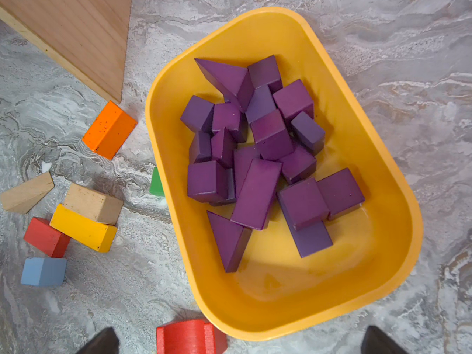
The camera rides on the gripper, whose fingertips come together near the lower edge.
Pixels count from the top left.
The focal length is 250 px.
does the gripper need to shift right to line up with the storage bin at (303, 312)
yes

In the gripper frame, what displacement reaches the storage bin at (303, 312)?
0.046 m right, 0.054 m down and 0.059 m forward

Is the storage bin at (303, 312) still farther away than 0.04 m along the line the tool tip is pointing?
yes

